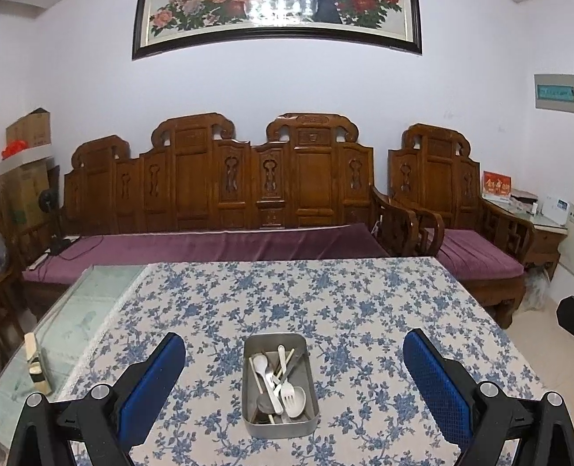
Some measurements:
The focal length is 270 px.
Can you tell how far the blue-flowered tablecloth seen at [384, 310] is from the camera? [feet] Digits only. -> 2.2
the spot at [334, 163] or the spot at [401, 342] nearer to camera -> spot at [401, 342]
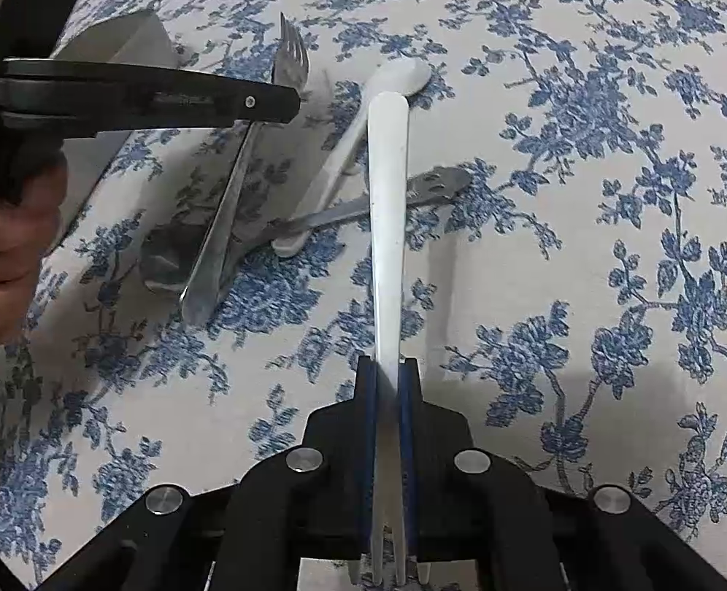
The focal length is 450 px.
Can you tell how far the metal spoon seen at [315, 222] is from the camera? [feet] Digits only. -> 0.7
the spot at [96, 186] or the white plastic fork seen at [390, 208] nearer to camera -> white plastic fork seen at [390, 208]
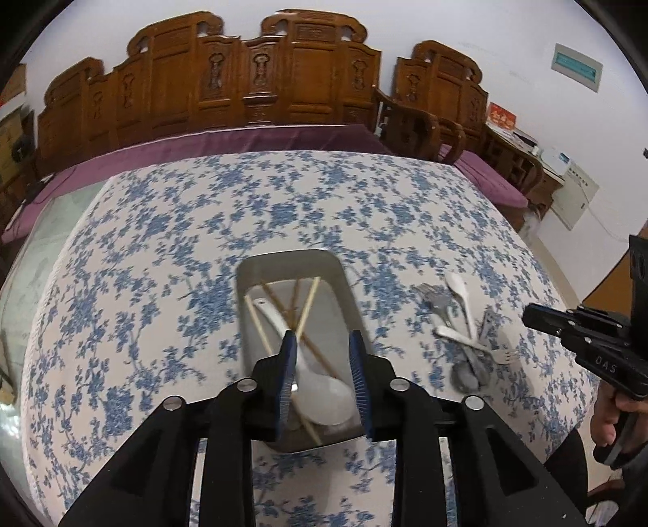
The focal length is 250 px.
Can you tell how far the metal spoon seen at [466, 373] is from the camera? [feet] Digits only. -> 0.9
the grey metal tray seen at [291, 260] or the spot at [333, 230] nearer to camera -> grey metal tray seen at [291, 260]
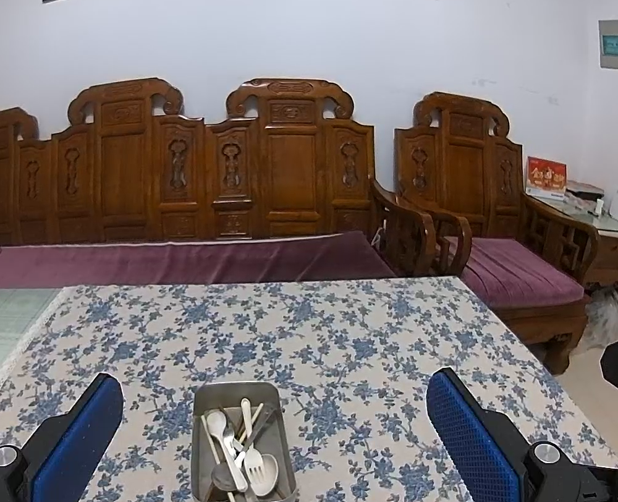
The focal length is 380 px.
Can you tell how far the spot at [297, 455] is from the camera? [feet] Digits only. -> 1.6
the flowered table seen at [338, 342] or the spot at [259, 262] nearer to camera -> flowered table seen at [338, 342]
